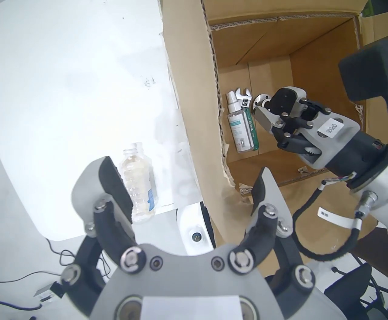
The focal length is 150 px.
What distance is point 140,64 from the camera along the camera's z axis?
310mm

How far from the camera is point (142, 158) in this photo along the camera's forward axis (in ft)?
1.151

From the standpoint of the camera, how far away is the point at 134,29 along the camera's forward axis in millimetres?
294

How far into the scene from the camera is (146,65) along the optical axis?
31.2 cm

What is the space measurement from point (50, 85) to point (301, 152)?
0.492m

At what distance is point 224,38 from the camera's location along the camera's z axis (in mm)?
202

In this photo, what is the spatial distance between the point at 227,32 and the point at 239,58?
11.8 cm

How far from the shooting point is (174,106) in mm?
334

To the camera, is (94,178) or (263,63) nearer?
(94,178)

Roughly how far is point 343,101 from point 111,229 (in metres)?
0.396

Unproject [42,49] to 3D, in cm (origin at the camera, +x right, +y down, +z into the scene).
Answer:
(-32.1, -24.6, 28.1)

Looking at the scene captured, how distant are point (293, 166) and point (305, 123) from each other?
124 millimetres

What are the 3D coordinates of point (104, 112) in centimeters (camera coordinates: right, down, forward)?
(-19.1, -11.2, 32.2)

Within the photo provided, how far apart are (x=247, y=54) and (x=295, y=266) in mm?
345

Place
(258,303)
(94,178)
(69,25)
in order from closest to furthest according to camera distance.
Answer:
(258,303), (94,178), (69,25)

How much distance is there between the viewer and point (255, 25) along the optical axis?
187 mm

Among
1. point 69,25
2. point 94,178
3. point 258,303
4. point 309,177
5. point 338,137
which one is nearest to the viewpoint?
point 258,303

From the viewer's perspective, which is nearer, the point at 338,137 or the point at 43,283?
the point at 338,137

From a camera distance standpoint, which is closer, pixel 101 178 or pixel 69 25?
pixel 101 178

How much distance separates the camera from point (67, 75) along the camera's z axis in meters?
0.298

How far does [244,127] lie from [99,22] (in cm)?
39.1

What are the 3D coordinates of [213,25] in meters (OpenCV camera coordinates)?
(0.032, -0.174, 0.177)

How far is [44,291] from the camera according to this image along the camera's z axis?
987 mm
